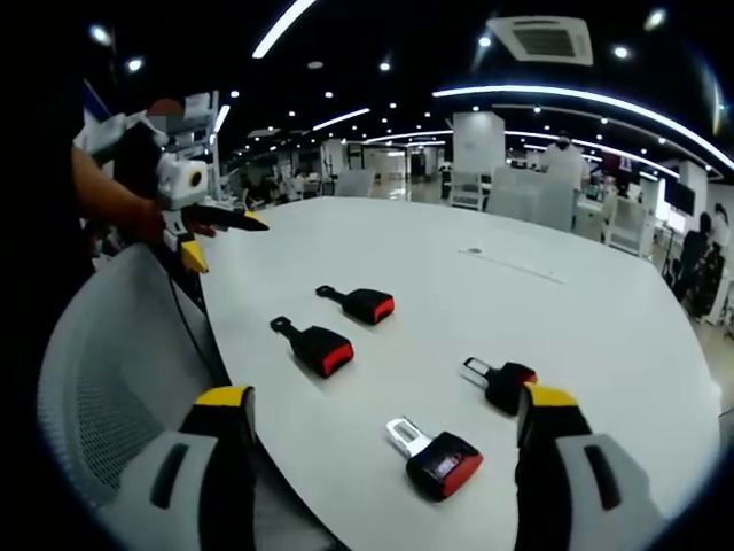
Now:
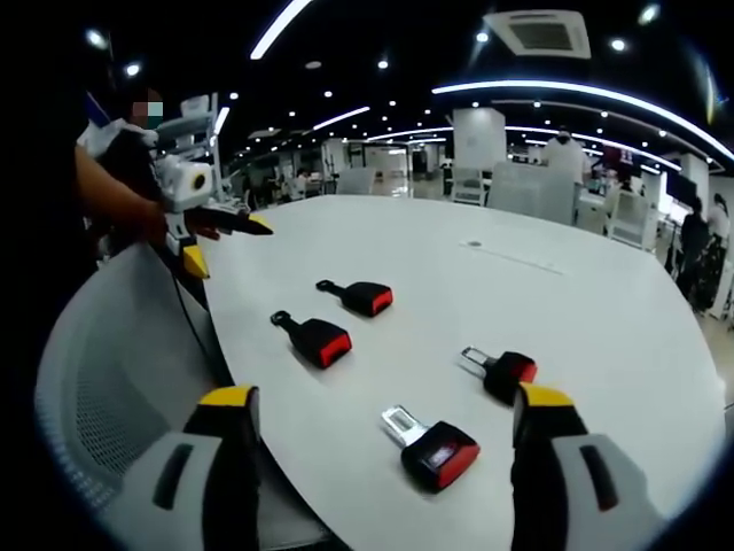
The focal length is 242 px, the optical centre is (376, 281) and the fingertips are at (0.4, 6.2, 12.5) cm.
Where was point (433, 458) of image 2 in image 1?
[438, 468]
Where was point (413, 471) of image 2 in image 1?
[418, 481]
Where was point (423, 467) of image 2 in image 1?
[428, 477]
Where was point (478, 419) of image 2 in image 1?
[481, 429]
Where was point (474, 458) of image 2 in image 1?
[477, 467]
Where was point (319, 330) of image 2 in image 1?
[320, 337]
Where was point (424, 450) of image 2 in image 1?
[429, 460]
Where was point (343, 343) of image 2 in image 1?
[345, 352]
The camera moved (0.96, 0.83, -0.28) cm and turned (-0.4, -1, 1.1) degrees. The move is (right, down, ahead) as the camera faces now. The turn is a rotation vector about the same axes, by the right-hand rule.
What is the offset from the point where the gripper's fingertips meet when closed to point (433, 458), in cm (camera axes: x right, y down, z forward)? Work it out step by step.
In image 1: (438, 468)
Lens distortion: too large to triangulate
Depth by eye ≈ 13.7 cm
Right of the camera ≈ 4.1 cm
Down from the camera ≈ 12.8 cm
From the fingertips = (right, down, depth) - fingertips = (4.1, 12.8, 13.7) - (0.4, 6.2, 12.5) = (3.7, 6.6, 1.2) cm
Between the fingers? no
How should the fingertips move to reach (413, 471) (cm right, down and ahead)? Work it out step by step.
In image 1: (418, 481)
Lens distortion: too large to triangulate
Depth by eye ≈ 14.1 cm
Right of the camera ≈ 2.8 cm
Down from the camera ≈ 14.5 cm
From the fingertips = (right, down, depth) - fingertips = (2.8, 14.5, 14.1) - (0.4, 6.2, 12.5) = (2.4, 8.3, 1.6) cm
Between the fingers? no
